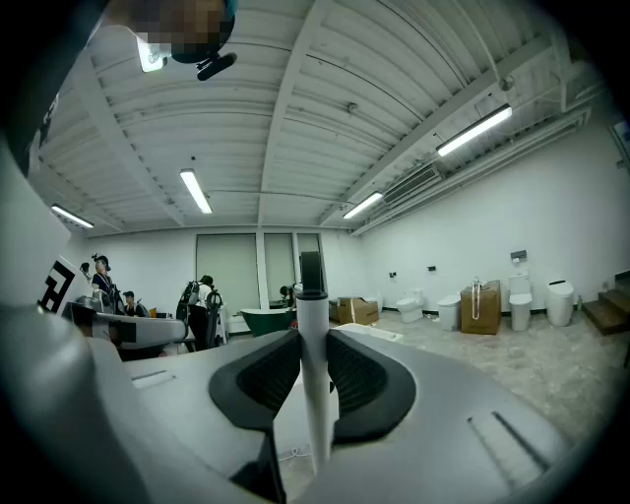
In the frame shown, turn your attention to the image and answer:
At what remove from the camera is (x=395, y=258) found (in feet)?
11.43

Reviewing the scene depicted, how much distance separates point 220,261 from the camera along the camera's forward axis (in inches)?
125.31

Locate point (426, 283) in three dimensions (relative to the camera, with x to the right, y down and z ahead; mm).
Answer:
(2364, 629, 2721)

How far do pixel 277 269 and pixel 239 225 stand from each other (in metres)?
1.44

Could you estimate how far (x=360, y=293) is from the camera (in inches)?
165.31

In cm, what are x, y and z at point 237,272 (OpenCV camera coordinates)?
(-187.4, 42.0, 329.1)

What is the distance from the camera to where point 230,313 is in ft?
9.98

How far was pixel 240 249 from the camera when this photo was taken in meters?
3.41

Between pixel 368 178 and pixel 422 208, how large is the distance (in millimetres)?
1567

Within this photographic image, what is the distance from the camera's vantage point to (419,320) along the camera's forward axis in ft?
8.09

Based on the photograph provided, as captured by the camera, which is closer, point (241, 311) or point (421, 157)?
point (421, 157)

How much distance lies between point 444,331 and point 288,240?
388.5cm

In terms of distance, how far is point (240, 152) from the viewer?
60.43 inches

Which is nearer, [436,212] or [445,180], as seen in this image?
[445,180]

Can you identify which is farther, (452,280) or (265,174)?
(452,280)

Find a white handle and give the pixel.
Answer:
(312, 384)

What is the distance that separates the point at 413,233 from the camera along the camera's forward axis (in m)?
2.99

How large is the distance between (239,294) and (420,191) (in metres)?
4.45
